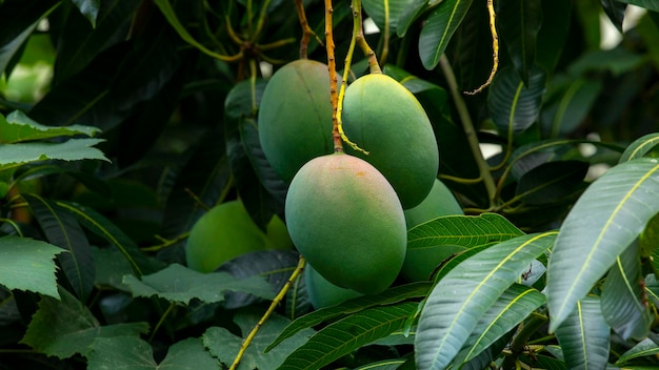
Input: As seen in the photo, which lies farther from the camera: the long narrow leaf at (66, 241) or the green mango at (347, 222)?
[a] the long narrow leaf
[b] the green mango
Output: [a]
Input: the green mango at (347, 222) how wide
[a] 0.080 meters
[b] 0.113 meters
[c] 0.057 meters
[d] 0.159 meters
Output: [a]
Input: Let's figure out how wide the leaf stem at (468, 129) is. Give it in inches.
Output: 0.4 inches
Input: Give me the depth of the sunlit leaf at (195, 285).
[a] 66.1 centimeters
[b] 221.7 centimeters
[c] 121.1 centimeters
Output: [c]
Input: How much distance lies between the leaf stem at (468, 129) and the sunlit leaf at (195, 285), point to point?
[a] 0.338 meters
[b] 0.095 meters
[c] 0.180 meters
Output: [a]
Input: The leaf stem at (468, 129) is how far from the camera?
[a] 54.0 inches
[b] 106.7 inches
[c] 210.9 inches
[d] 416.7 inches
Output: [a]
